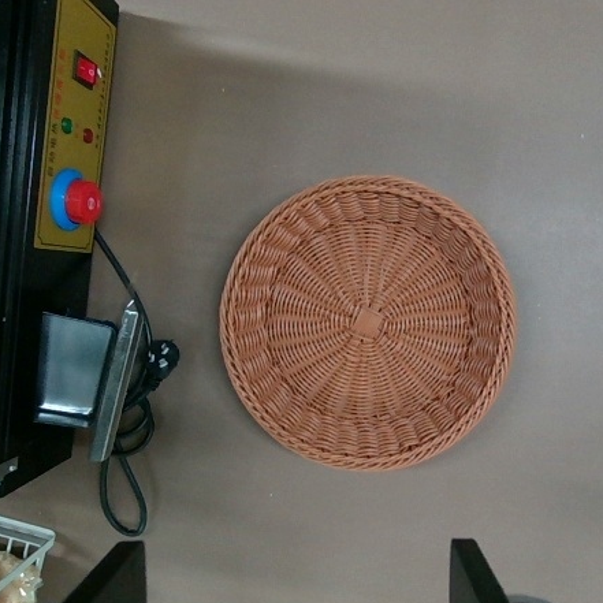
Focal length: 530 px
the reddish-brown wicker basket at pixel column 369, row 308 span across (inches): 11
the reddish-brown wicker basket at pixel column 369, row 308 depth from viewpoint (inches): 22
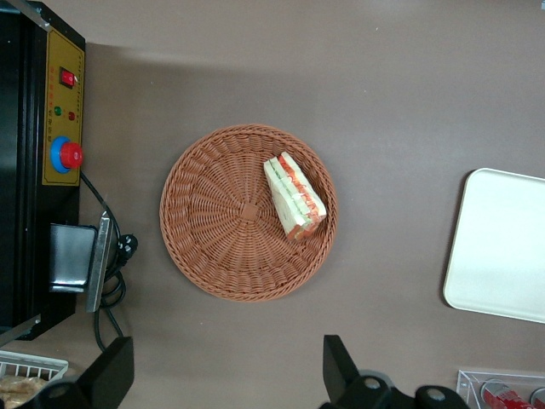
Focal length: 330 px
the reddish-brown wicker basket at pixel column 224, row 236 depth from viewpoint (inches): 23
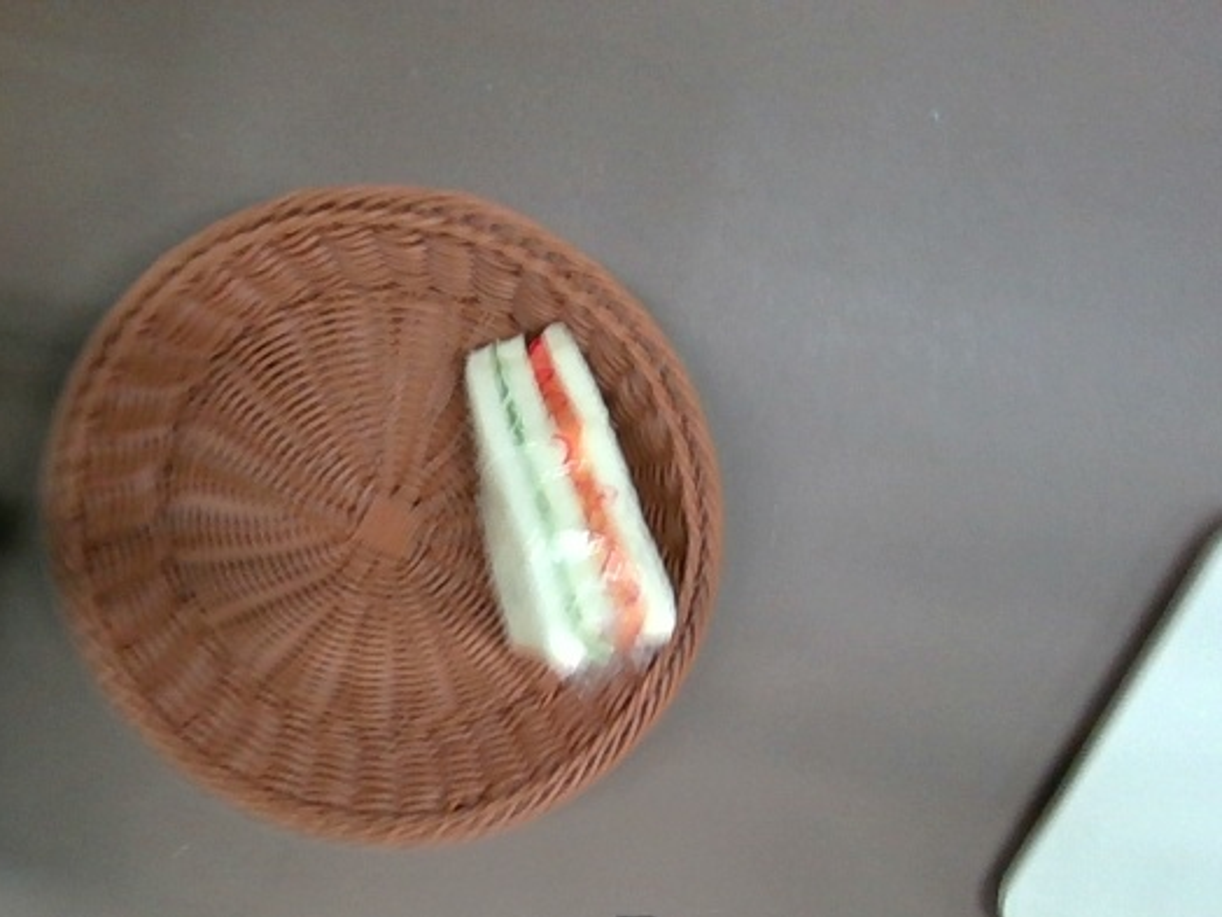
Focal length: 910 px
the reddish-brown wicker basket at pixel column 271, row 561 depth from viewpoint (inches): 17
